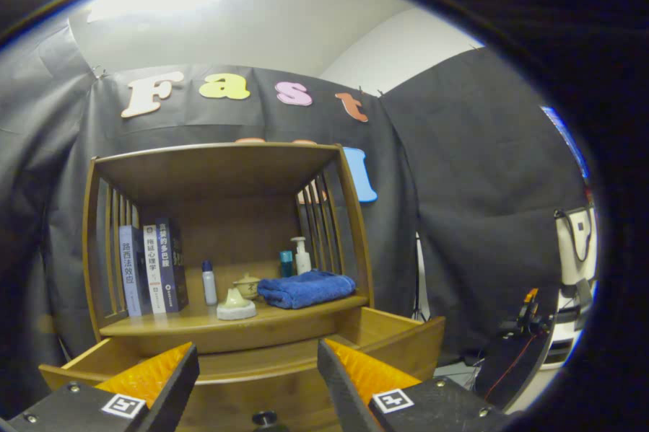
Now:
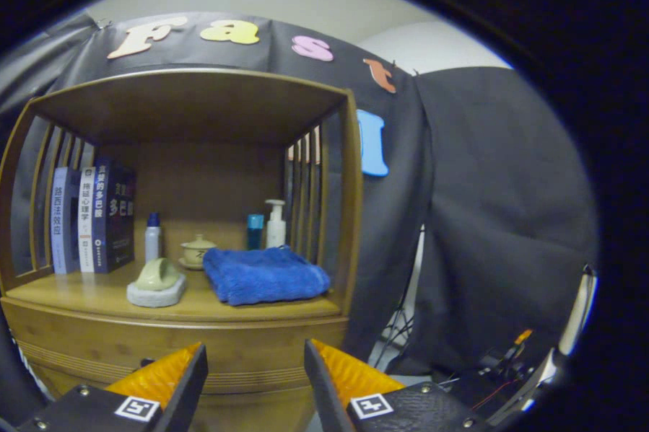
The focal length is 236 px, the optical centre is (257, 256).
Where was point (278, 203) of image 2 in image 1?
[300, 239]
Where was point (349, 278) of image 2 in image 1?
[369, 276]
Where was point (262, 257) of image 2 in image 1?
[302, 277]
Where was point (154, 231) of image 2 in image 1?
[209, 274]
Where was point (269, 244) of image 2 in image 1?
[300, 271]
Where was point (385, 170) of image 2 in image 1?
[375, 195]
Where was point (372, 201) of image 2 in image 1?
[372, 222]
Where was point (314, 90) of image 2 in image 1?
[314, 152]
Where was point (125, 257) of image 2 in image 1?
[185, 299]
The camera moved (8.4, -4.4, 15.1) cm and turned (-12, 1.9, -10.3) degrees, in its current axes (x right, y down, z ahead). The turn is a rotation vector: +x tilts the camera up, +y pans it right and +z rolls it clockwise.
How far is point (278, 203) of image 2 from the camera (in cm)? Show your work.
Same point in image 1: (300, 239)
Lens distortion: too large to triangulate
Depth: about 54.4 cm
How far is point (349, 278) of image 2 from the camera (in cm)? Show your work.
Same point in image 1: (369, 276)
Lens distortion: too large to triangulate
Depth: about 31.6 cm
